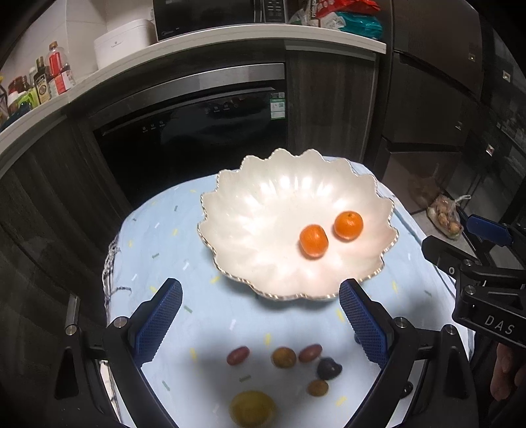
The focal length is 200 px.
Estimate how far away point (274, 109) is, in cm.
51.8
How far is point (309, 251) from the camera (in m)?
0.26
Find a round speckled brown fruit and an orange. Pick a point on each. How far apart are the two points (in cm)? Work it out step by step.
Round speckled brown fruit: at (283, 357), depth ≈ 18.3 cm
Orange: at (313, 238), depth ≈ 25.8 cm
Offset across the image ≈ 13.2 cm
Depth offset = 25.8 − 18.3 = 7.5 cm
Total distance = √(offset across the image² + depth offset²) = √(13.2² + 7.5²) = 15.2 cm
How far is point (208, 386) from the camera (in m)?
0.18
